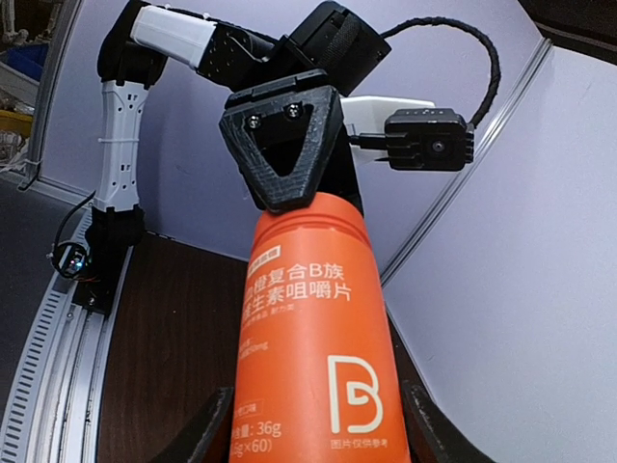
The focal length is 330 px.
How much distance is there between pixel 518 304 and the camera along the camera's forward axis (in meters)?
0.627

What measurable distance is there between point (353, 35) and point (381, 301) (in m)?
0.205

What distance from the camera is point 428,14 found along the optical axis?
0.581 m

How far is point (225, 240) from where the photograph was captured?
802 mm

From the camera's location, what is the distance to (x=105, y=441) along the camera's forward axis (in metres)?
0.295

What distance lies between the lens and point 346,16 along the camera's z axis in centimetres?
21.6

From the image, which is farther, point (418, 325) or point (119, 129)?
point (418, 325)

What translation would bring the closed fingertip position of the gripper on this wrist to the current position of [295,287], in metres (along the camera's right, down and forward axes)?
(-0.007, -0.037, 0.002)

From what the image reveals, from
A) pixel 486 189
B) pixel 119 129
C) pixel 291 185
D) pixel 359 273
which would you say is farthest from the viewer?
pixel 486 189

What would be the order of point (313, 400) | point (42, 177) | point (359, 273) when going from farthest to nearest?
point (42, 177), point (359, 273), point (313, 400)

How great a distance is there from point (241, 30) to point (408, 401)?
308mm

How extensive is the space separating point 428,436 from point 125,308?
54.9cm

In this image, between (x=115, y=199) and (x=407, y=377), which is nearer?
(x=115, y=199)

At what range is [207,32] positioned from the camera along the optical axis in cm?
27.7

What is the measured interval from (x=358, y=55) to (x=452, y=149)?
0.368ft

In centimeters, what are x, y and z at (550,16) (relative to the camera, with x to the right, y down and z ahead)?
(231.6, -206.8, 212.0)

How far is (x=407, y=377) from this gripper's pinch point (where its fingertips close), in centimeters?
74.3

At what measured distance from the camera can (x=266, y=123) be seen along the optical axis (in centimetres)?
16.3

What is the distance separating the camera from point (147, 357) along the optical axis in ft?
1.433

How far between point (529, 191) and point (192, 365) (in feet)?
2.670

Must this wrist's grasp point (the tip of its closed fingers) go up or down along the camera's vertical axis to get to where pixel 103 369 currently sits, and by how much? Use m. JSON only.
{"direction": "down", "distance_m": 0.147}

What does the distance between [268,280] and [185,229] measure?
2.339 feet

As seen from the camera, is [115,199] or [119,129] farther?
[115,199]

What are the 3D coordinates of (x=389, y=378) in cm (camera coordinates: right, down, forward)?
(2.1, 4.1, 8.1)

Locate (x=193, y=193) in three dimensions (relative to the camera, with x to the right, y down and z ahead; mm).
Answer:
(-271, -81, 705)

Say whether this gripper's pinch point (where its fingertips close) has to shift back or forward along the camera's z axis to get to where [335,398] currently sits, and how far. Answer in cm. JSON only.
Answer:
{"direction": "back", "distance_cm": 2.3}

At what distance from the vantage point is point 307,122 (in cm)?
15.9
